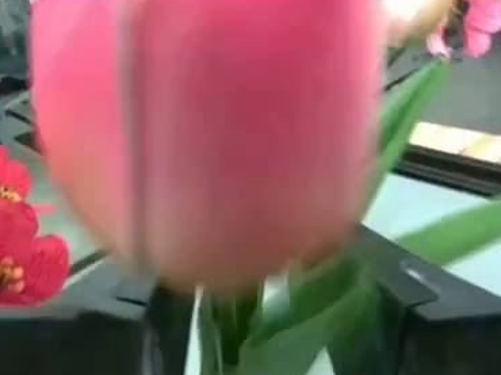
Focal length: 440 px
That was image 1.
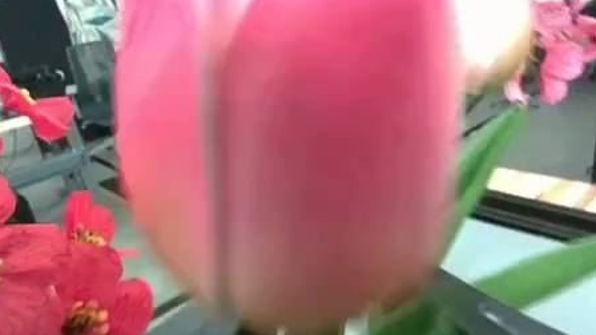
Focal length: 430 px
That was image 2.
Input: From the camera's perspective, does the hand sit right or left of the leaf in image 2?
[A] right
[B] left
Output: [B] left
